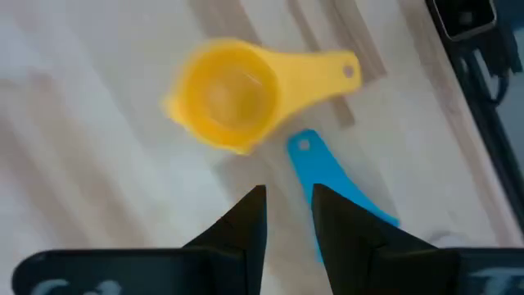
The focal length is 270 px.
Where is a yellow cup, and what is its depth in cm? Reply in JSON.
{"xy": [225, 103], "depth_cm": 22.8}
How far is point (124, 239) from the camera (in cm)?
25.2
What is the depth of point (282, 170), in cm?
24.5
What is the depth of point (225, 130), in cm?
21.9
